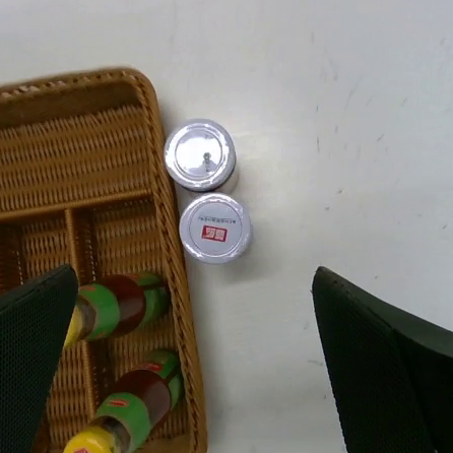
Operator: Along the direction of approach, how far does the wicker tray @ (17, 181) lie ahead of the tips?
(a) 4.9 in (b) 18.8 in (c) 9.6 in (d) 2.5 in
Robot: c
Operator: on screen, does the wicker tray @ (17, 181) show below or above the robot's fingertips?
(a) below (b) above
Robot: b
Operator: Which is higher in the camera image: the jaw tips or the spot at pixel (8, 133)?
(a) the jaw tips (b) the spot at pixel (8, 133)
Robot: b
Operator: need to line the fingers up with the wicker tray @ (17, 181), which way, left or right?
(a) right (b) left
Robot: b
